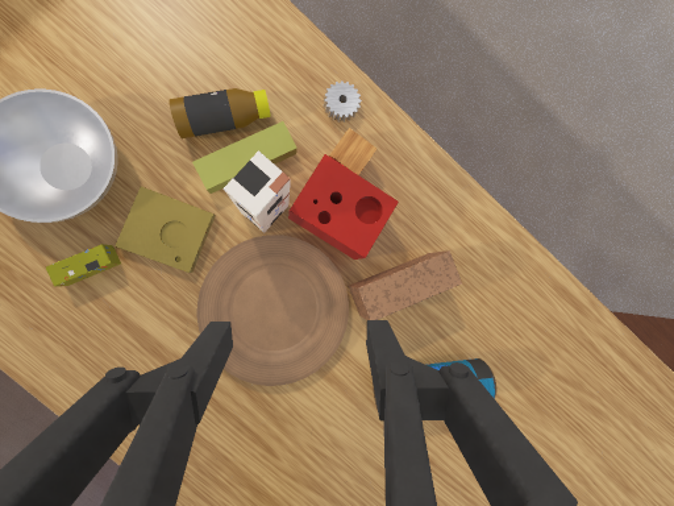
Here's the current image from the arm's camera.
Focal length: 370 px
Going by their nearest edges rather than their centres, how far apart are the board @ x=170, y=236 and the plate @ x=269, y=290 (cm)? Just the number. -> 1.8
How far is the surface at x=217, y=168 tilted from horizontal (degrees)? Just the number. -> 0
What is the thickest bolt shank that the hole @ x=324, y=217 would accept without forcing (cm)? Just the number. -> 1.4
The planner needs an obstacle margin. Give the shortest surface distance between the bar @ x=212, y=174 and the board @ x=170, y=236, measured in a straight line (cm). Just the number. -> 2.1
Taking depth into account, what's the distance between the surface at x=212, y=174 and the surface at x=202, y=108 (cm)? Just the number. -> 6.9
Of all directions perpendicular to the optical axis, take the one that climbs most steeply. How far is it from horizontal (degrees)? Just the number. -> 9
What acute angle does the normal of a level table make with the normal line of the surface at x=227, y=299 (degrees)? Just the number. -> 23
